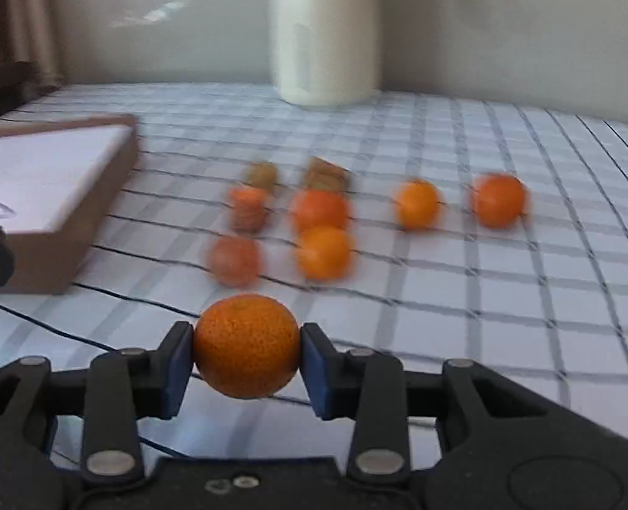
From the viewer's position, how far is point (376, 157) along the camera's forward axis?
0.425 meters

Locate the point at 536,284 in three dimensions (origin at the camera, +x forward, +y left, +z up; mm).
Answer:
(266, -142, -20)

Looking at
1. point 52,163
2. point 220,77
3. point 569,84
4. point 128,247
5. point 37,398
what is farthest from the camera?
point 220,77

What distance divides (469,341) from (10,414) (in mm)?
214

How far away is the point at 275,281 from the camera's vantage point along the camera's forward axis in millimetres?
271

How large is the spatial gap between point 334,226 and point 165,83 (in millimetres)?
589

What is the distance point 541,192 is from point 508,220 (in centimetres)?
9.3

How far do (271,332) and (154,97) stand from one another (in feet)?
1.932

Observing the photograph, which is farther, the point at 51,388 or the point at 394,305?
the point at 394,305

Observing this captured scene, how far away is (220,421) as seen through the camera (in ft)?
0.619

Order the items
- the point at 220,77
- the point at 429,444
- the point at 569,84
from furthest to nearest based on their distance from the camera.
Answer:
the point at 220,77, the point at 569,84, the point at 429,444

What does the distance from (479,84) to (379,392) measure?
63.2 cm

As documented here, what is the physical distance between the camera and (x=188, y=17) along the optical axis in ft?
2.137

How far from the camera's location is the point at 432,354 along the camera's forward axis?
222mm

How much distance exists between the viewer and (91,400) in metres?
0.070

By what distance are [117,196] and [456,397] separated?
1.067 feet

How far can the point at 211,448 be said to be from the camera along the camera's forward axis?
17.7cm

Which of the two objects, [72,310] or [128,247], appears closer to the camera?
[72,310]

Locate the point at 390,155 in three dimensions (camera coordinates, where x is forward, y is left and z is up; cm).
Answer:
(42.8, -7.5, 9.4)

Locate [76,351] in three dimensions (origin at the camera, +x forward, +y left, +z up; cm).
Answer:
(21.5, 12.4, -5.3)

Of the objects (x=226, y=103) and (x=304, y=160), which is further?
(x=226, y=103)

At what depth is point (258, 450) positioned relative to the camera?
0.582ft

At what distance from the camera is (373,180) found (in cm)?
38.3
